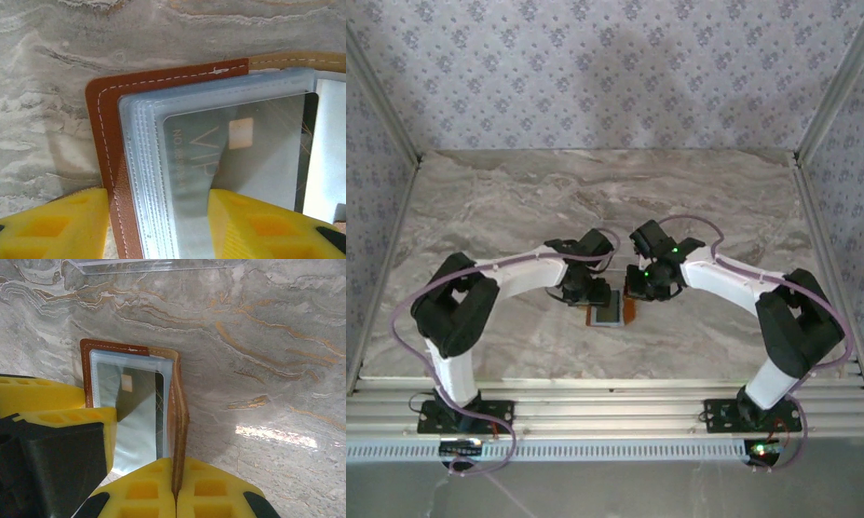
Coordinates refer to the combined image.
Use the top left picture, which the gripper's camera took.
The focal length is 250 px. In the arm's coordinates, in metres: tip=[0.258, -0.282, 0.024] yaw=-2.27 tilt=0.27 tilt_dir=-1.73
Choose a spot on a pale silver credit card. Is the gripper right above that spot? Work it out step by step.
Pale silver credit card: at (252, 166)
Where the gripper would land: (158, 202)
Error right in the picture ≈ 0.035 m
Error up in the picture ≈ 0.014 m
Picture right, in the arm's axes = (cos(yaw), sin(yaw)) = (cos(-2.27), sin(-2.27)) = (-0.644, -0.765)
Picture up, in the arm's axes = (-sin(yaw), cos(yaw)) = (0.765, -0.644)
Move = error right × picture right + error up × picture up = 0.035 × (-0.644, -0.765) + 0.014 × (0.765, -0.644) = (-0.012, -0.036) m
New position = tip + move = (0.258, -0.282) + (-0.012, -0.036) = (0.246, -0.318) m
Distance to move = √((-0.012)² + (-0.036)²) = 0.038 m
Lined up (within 0.02 m)? 0.038 ≥ 0.02, so no
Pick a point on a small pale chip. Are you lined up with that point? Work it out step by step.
Small pale chip: at (241, 133)
Where the gripper would land: (158, 202)
Error right in the picture ≈ 0.029 m
Error up in the picture ≈ 0.027 m
Picture right, in the arm's axes = (cos(yaw), sin(yaw)) = (cos(-2.27), sin(-2.27)) = (-0.644, -0.765)
Picture up, in the arm's axes = (-sin(yaw), cos(yaw)) = (0.765, -0.644)
Move = error right × picture right + error up × picture up = 0.029 × (-0.644, -0.765) + 0.027 × (0.765, -0.644) = (0.002, -0.040) m
New position = tip + move = (0.258, -0.282) + (0.002, -0.040) = (0.260, -0.322) m
Distance to move = √(0.002² + (-0.040)²) = 0.040 m
Lined up (within 0.02 m)? 0.040 ≥ 0.02, so no
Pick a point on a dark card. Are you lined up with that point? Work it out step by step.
Dark card: at (307, 147)
Where the gripper would land: (158, 202)
Error right in the picture ≈ 0.057 m
Error up in the picture ≈ 0.019 m
Picture right, in the arm's axes = (cos(yaw), sin(yaw)) = (cos(-2.27), sin(-2.27)) = (-0.644, -0.765)
Picture up, in the arm's axes = (-sin(yaw), cos(yaw)) = (0.765, -0.644)
Move = error right × picture right + error up × picture up = 0.057 × (-0.644, -0.765) + 0.019 × (0.765, -0.644) = (-0.022, -0.056) m
New position = tip + move = (0.258, -0.282) + (-0.022, -0.056) = (0.236, -0.338) m
Distance to move = √((-0.022)² + (-0.056)²) = 0.060 m
Lined up (within 0.02 m)? 0.060 ≥ 0.02, so no
